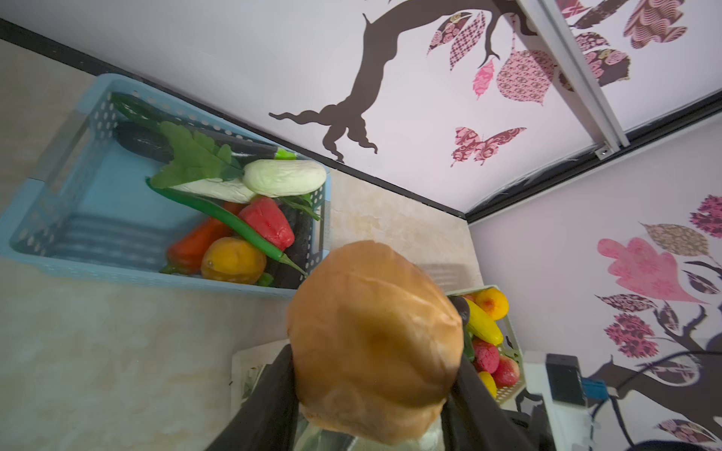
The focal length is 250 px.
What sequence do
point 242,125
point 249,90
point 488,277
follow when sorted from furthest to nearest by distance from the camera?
point 488,277
point 242,125
point 249,90

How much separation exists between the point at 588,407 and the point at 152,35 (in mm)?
653

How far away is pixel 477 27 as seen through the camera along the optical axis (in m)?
0.40

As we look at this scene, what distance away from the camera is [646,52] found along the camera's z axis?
0.45 metres

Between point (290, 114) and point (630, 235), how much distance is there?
2.682 ft

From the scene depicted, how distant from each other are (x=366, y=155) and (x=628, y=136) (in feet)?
2.12

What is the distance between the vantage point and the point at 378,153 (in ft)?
2.04

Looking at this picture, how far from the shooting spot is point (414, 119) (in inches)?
21.67

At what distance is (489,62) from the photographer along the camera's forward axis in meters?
0.45

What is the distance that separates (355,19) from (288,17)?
97 mm

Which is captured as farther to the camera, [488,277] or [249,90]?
[488,277]

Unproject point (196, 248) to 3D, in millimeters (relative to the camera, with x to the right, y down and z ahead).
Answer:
(-209, 39, 311)

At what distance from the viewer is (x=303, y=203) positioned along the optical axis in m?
0.41

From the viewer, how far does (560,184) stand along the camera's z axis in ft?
2.38

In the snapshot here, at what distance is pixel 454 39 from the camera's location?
0.41 m

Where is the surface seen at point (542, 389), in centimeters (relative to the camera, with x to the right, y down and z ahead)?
(16.8, 15.7, 24.0)

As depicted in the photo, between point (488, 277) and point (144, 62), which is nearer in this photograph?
point (144, 62)
